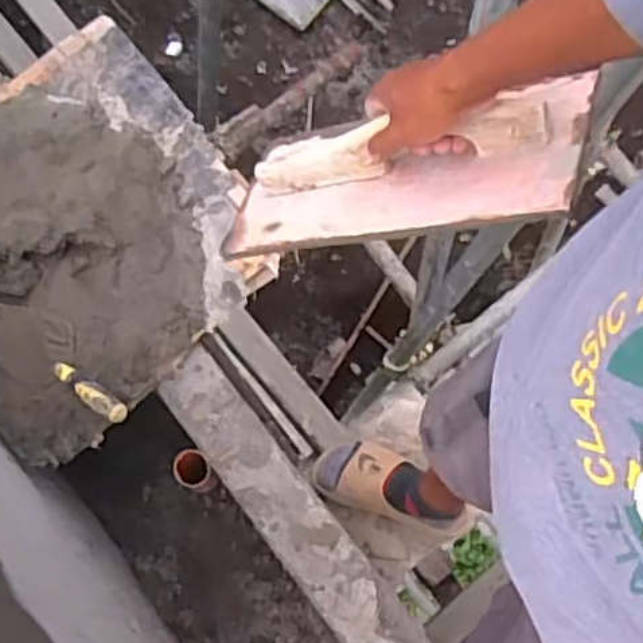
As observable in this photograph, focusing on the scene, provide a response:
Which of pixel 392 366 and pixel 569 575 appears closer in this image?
pixel 569 575

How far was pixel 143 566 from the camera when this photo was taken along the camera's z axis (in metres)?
1.31

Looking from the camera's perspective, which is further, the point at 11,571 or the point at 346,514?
the point at 346,514

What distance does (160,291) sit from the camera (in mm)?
1124

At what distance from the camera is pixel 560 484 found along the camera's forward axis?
0.44 metres

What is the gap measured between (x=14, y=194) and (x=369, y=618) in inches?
30.52

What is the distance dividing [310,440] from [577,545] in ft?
4.32

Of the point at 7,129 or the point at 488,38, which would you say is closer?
the point at 488,38

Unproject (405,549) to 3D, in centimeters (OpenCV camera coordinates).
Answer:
(14.2, 38.7, 134.8)

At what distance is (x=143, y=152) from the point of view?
1.16m

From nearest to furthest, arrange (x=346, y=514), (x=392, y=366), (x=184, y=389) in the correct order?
(x=184, y=389), (x=346, y=514), (x=392, y=366)

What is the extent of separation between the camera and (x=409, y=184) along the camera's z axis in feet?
2.34

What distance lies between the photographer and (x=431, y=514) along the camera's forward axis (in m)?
1.33

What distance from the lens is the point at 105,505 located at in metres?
1.33

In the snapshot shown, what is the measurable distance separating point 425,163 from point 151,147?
565 mm

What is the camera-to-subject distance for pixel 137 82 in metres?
1.19

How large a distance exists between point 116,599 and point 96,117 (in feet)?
2.28

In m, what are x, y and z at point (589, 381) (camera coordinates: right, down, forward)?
(0.123, 0.028, 0.376)

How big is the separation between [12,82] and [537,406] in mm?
1031

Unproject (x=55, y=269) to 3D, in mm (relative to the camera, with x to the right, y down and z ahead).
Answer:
(-375, -73, 1124)

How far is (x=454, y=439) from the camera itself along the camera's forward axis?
79.1 centimetres

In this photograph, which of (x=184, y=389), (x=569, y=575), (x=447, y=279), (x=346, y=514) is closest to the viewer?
(x=569, y=575)

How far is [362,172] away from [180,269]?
1.472 ft
